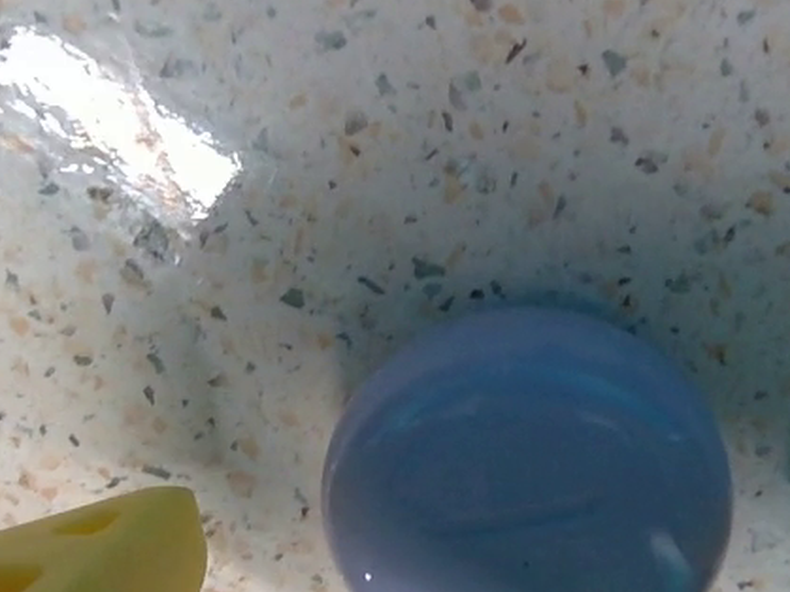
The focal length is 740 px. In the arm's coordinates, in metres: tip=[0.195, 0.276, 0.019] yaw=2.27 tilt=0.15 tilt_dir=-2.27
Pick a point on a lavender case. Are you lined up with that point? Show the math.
Lavender case: at (525, 515)
Where the gripper would land: (500, 523)
Error right in the image ≈ 0.002 m
Error up in the image ≈ 0.007 m
Image right, in the arm's axes = (cos(yaw), sin(yaw)) = (cos(2.27), sin(2.27)) = (-0.644, 0.765)
Image up, in the arm's axes = (-sin(yaw), cos(yaw)) = (-0.765, -0.644)
Move = error right * image right + error up * image up = 0.002 * (-0.644, 0.765) + 0.007 * (-0.765, -0.644) = (-0.007, -0.003) m
New position = tip + move = (0.195, 0.276) + (-0.007, -0.003) = (0.188, 0.273) m
Length of the move = sqrt((-0.007)^2 + (-0.003)^2) = 0.008 m
Lined up (within 0.02 m)? 0.008 < 0.02, so yes
